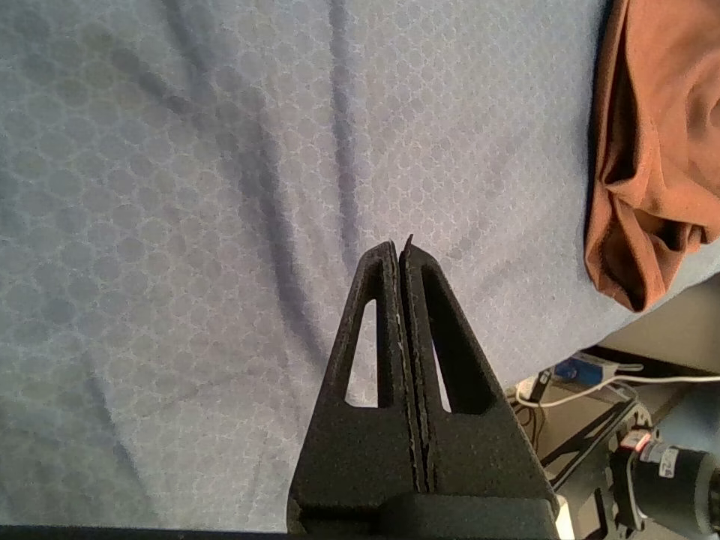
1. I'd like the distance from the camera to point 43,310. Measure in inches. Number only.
5
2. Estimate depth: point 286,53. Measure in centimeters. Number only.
15
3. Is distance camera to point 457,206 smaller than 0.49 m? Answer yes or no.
yes
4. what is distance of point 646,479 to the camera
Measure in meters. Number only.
0.49
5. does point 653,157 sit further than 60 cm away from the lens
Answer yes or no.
no
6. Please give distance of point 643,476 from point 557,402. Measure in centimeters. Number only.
84
